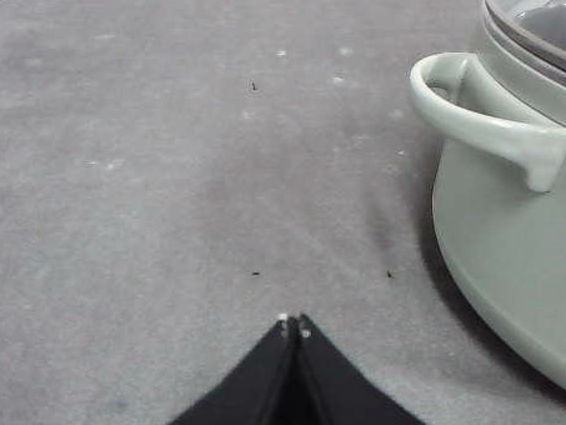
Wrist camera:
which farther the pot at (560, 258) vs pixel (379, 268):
Pixel (379, 268).
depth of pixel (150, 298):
29 centimetres.
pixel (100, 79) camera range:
51 centimetres.
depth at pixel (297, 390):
11 centimetres.
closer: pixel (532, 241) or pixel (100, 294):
Pixel (532, 241).
